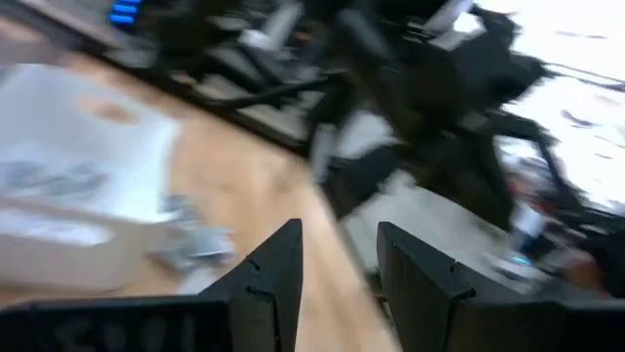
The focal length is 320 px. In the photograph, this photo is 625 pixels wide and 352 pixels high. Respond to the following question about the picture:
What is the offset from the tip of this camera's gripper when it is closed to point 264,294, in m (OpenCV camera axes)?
(-0.020, 0.003, -0.050)

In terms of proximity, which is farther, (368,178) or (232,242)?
(232,242)

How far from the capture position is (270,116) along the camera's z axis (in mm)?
891

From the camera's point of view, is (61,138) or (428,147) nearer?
(428,147)

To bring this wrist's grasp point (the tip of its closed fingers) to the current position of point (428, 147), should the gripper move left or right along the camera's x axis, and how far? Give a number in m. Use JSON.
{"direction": "right", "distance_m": 0.071}

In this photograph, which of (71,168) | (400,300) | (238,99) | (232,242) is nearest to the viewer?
(400,300)

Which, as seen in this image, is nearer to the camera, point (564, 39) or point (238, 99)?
point (238, 99)

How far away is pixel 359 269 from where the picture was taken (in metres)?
0.500

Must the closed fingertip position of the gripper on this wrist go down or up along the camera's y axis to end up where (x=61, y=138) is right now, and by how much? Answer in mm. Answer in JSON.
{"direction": "up", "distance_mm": 63}

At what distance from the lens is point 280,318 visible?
6.7 cm

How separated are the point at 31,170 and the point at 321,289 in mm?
327

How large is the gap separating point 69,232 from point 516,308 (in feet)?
0.819

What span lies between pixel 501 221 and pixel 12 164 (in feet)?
1.357

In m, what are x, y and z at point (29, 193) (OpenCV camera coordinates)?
(-0.238, 0.011, 0.261)

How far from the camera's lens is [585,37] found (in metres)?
3.295

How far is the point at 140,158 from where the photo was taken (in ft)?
1.220

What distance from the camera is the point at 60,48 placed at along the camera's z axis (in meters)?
0.382

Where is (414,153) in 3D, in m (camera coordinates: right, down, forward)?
(0.072, -0.019, 0.229)

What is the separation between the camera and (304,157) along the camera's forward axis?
805 millimetres

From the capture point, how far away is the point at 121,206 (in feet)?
1.049

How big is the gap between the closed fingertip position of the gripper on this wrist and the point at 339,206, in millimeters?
121

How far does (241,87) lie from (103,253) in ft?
2.791

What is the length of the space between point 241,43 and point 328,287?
1.007m

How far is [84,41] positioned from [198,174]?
1.200ft

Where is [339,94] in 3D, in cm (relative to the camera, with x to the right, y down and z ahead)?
(5.7, -20.2, 75.1)

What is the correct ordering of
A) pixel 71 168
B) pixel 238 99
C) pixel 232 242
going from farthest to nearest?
1. pixel 238 99
2. pixel 232 242
3. pixel 71 168

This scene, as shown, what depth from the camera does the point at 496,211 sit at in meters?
0.227
